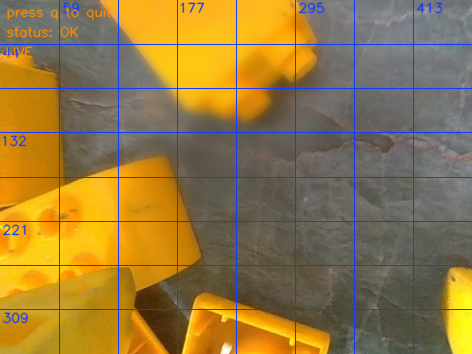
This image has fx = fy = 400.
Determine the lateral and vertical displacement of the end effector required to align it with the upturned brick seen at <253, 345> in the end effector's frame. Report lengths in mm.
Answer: The move is 9 mm left and 20 mm down.
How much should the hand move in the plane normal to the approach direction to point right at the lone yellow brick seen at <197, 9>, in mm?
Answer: Move 19 mm left and 60 mm up to align with the lone yellow brick seen at <197, 9>.
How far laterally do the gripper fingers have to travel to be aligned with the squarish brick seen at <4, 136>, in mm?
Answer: Should be 74 mm left.
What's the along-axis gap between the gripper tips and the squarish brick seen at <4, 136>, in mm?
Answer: That'd be 24 mm.
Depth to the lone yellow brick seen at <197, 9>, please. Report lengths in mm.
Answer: Maybe 82 mm.
